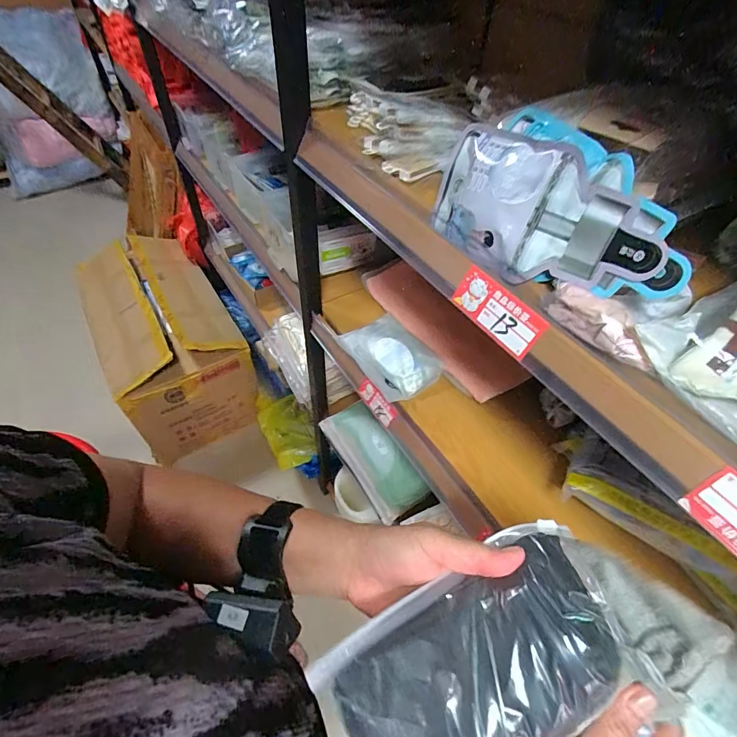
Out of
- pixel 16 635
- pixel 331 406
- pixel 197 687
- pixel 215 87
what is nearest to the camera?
pixel 16 635

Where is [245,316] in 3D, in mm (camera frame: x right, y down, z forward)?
(-475, -201, 1608)

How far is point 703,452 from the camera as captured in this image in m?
0.262

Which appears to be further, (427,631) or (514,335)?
(514,335)

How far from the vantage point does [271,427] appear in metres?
1.337

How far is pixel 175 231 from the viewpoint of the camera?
1.625 m

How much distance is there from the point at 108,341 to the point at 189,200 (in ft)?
1.906

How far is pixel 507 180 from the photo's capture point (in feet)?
1.088

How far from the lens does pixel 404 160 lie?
457mm

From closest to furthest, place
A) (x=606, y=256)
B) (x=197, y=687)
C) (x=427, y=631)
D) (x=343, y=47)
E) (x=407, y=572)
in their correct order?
1. (x=197, y=687)
2. (x=427, y=631)
3. (x=407, y=572)
4. (x=606, y=256)
5. (x=343, y=47)

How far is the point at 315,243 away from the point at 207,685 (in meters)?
0.695

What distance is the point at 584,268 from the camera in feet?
1.018

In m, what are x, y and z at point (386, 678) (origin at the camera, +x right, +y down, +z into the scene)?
(0.010, 0.168, 0.225)

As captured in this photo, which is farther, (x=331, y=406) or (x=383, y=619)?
(x=331, y=406)

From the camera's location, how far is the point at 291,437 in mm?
1346

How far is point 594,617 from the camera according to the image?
0.235m

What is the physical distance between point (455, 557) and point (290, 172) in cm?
91.0

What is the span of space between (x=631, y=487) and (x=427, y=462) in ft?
0.876

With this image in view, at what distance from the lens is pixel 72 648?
0.546 ft

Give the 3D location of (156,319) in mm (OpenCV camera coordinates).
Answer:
(-699, -162, 1367)

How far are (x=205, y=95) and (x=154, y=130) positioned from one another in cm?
88.1

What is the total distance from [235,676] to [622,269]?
0.348 metres

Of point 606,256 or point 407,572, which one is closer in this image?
point 407,572
